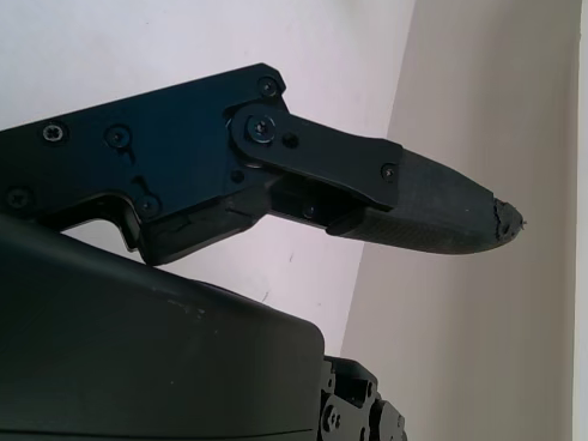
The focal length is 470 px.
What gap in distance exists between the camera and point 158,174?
78 millimetres

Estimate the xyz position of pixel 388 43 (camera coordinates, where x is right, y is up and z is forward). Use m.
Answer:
(0.125, 0.234, 0.616)

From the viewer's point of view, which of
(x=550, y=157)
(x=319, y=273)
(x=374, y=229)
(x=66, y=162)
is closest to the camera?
(x=66, y=162)

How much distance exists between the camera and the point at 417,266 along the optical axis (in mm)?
640

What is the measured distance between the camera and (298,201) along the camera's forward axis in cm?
9.8

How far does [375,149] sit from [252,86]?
0.027 meters

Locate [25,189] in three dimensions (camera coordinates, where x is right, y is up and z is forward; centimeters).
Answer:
(-4.1, 0.5, 7.1)

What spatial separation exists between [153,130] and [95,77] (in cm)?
16.7

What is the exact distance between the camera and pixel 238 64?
326 mm

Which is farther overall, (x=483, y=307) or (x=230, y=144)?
(x=483, y=307)

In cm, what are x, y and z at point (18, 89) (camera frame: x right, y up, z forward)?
(-11.3, 5.4, 18.9)

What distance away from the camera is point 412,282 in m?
0.637

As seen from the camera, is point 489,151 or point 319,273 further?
point 489,151

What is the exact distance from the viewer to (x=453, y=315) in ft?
2.080

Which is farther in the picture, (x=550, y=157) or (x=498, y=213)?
(x=550, y=157)

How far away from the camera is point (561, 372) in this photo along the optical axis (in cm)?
61.6

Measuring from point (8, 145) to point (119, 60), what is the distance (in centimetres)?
18.1

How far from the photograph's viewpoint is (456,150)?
0.706 m

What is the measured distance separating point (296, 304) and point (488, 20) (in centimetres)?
58.3

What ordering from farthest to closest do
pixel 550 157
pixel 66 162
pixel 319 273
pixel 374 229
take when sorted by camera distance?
pixel 550 157, pixel 319 273, pixel 374 229, pixel 66 162

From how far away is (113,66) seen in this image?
230mm

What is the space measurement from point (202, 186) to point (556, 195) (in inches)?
27.81
